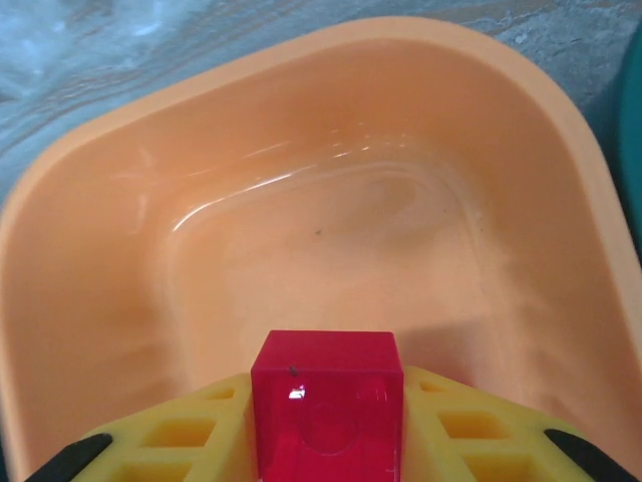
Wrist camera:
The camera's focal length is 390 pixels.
Q1. Range to the red brick @ (326, 398)? In cm, please.
A1. ~7.7 centimetres.

Q2. Range to the orange tub @ (89, 301)? In cm, please.
A2. ~13.3 centimetres.

Q3. Range to pixel (241, 426)? In cm, please.
A3. ~6.7 centimetres.

Q4. Range to pixel (58, 233)? In cm, please.
A4. ~11.9 centimetres.

Q5. Range to pixel (103, 97)? In cm, please.
A5. ~18.3 centimetres.

